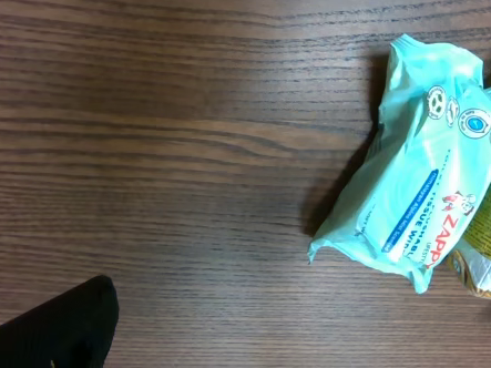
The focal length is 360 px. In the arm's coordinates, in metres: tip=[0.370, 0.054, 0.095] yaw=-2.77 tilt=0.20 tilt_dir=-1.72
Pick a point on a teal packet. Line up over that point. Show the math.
Teal packet: pixel (402, 213)
Spot straight below the gripper: (278, 178)
Offset right in the picture ~ 0.059 m
Offset up in the picture ~ -0.009 m
Picture right, in the arm's axes = (cos(yaw), sin(yaw)) = (cos(-2.77), sin(-2.77)) = (-0.932, -0.363)
Picture up, in the arm's axes = (-sin(yaw), cos(yaw)) = (0.363, -0.932)
Move = offset right * picture right + offset up * picture up = 0.059 * (-0.932, -0.363) + (-0.009) * (0.363, -0.932) = (-0.058, -0.013) m
Goal = tip + move = (0.370, 0.054) + (-0.058, -0.013) = (0.312, 0.041) m
Length of the move = sqrt((-0.058)**2 + (-0.013)**2) = 0.059 m
Lined up already (within 0.02 m)? 0.059 >= 0.02, so no
